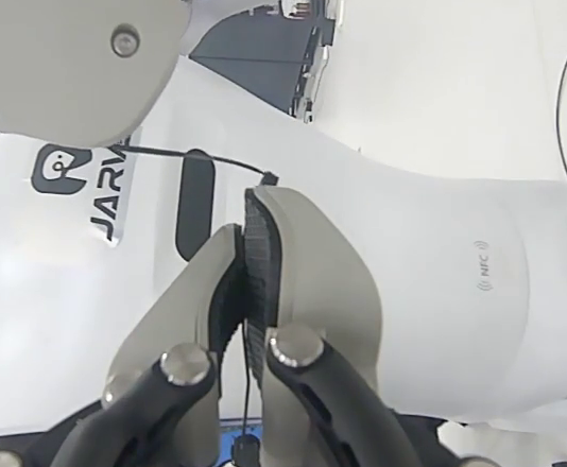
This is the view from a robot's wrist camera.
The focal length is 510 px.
Depth reading at the spot at pixel (453, 209)?
[A] 25.8 inches
[B] 16.2 inches
[C] 10.1 inches
[D] 41.3 inches
=> [B]
How much more distant from the viewpoint is the spot at pixel (421, 115) than the spot at pixel (519, 6)?
[A] 15.4 inches
[B] 25.3 inches
=> [B]
Could you estimate how far the spot at pixel (190, 373) is from the camera?
[A] 14.4 inches
[B] 1.5 inches
[C] 3.3 inches
[D] 6.8 inches
=> [C]
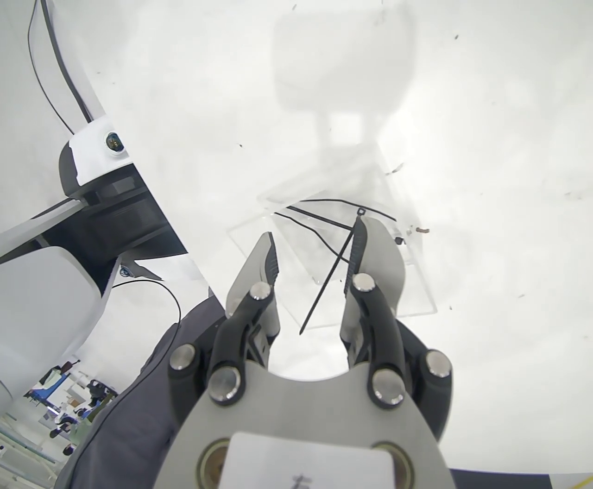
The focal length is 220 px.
Depth reading at the spot at pixel (437, 244)?
[A] 3.4 inches
[B] 5.8 inches
=> [B]
How much more distant from the viewpoint is the spot at pixel (90, 106) than the spot at pixel (171, 28)?
[A] 30.7 inches
[B] 17.6 inches
[C] 10.1 inches
=> [A]
Could you estimate how far the spot at pixel (248, 13) is from the camera?
[A] 4.2 inches
[B] 8.6 inches
[C] 2.0 inches
[D] 1.0 inches
=> [A]
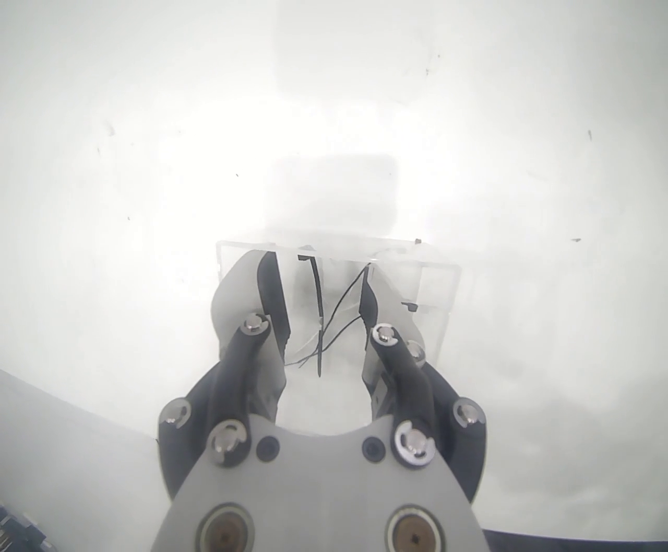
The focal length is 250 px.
Depth reading at the spot at pixel (362, 222)?
[A] 5.0 inches
[B] 3.0 inches
=> [A]
Could you estimate how far the spot at pixel (504, 359) is from the camera?
[A] 7.7 inches
[B] 3.7 inches
[C] 11.1 inches
[D] 5.3 inches
=> [D]
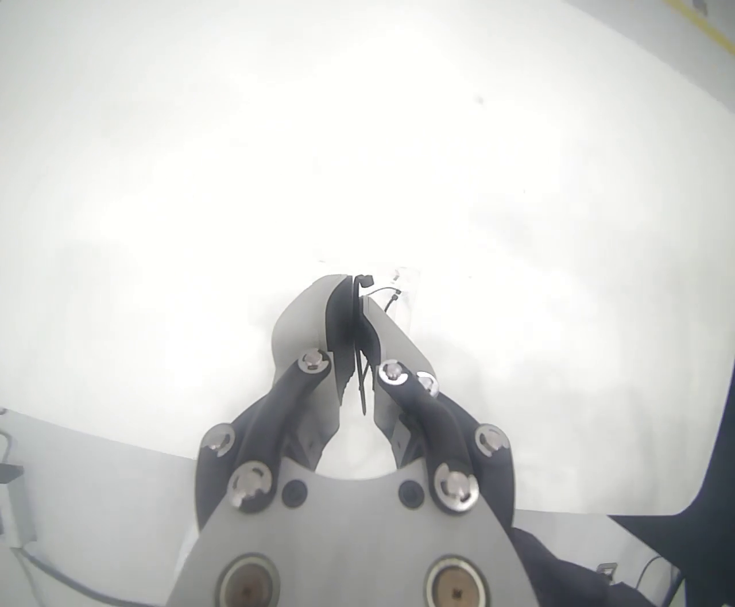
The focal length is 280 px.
Depth reading at the spot at pixel (140, 330)?
[A] 33.5 inches
[B] 9.4 inches
[C] 17.7 inches
=> [B]
Could you estimate how far the spot at pixel (82, 333) is from the camera?
[A] 9.1 inches
[B] 2.2 inches
[C] 4.5 inches
[D] 18.5 inches
=> [A]
